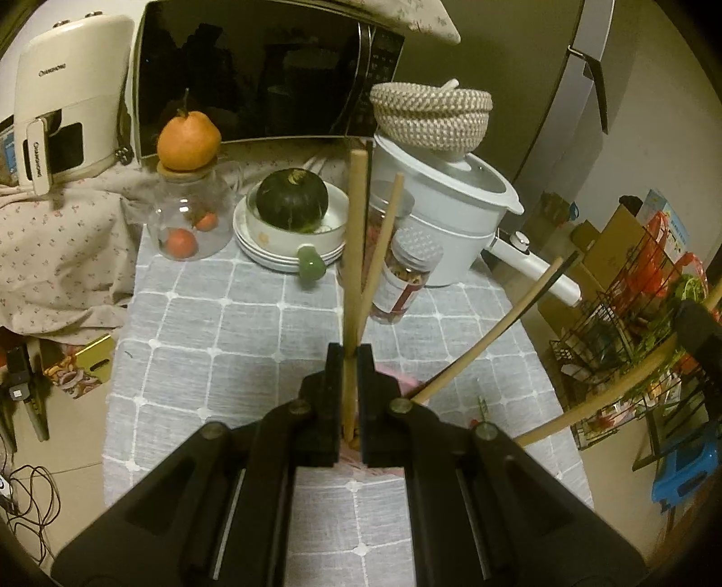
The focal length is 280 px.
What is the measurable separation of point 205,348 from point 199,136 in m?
0.233

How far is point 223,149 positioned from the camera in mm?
380

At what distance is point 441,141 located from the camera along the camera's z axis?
295 mm

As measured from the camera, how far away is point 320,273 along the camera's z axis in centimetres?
30.9

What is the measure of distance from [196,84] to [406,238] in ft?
1.138

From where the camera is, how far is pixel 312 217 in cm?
34.5

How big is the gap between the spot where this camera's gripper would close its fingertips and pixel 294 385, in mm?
162

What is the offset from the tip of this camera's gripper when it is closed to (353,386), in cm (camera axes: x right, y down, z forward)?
(0.2, 1.4, -0.5)

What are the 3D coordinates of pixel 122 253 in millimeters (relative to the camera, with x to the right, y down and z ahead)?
(-374, -50, 343)

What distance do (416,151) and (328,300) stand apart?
226 mm

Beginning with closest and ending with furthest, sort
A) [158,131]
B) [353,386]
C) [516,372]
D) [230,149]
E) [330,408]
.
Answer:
[330,408], [353,386], [158,131], [516,372], [230,149]

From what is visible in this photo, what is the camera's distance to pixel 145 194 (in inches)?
13.33

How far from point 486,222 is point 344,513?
36.6cm

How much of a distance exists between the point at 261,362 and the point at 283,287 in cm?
10.9

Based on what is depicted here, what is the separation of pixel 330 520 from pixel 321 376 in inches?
7.76

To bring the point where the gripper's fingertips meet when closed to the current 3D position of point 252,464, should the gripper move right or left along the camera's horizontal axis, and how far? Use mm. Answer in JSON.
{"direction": "left", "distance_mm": 21}

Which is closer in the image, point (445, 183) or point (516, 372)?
point (445, 183)

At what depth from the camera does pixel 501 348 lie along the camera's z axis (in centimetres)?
36.6

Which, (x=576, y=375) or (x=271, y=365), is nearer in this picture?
(x=271, y=365)

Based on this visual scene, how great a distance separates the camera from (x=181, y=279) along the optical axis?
313 millimetres

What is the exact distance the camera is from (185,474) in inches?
1.82

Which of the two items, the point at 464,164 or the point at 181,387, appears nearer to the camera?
the point at 181,387

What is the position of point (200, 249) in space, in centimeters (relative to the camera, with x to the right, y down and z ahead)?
(-20.5, -4.7, 34.4)

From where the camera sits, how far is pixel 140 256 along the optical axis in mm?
325

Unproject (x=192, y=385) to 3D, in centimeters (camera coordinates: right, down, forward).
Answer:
(-15.6, 10.2, 23.3)

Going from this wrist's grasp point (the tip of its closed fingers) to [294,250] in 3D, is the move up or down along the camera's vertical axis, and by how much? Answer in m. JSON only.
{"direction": "up", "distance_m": 0.074}

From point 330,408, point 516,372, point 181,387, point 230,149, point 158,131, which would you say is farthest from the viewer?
point 230,149
